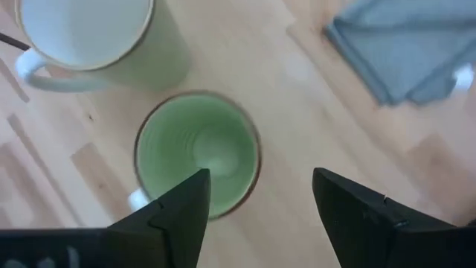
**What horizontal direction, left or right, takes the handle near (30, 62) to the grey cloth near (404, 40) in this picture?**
right

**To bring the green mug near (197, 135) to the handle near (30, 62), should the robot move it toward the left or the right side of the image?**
left

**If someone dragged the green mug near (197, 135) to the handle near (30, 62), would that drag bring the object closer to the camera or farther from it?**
closer

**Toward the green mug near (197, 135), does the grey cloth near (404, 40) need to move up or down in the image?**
down

